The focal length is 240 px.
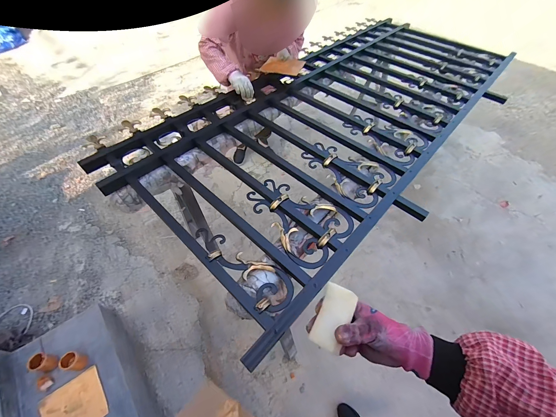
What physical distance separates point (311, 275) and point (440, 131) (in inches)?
32.43

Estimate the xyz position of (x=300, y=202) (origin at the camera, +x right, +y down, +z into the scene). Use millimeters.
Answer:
(71, -20, 760)

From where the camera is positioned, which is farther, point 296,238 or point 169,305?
point 169,305

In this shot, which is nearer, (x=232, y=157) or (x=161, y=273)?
(x=161, y=273)

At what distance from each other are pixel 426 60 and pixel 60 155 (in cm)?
252.6

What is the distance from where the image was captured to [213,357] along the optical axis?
110.3 cm

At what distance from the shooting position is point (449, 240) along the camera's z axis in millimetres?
1457

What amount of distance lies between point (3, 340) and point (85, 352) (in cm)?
43.2

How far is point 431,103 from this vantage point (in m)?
1.086

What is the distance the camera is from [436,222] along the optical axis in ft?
4.953

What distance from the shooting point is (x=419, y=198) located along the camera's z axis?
1.723 metres

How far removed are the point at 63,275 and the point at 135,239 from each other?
36.7cm

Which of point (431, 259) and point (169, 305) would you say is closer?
point (169, 305)

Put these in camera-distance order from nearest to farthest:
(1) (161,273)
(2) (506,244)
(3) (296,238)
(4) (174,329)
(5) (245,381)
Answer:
(3) (296,238) < (5) (245,381) < (4) (174,329) < (1) (161,273) < (2) (506,244)

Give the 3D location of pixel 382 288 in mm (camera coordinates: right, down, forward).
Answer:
(570, 435, 1331)

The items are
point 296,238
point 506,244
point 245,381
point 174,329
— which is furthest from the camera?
point 506,244

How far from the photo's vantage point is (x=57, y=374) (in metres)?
0.873

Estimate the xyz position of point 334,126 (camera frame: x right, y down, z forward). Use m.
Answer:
(0.241, -0.351, 1.038)

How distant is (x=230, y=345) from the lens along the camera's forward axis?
1147 mm

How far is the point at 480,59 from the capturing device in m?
1.328

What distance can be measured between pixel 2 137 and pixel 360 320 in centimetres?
286.9

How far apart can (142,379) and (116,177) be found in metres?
0.830

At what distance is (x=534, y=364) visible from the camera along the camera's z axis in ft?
0.898
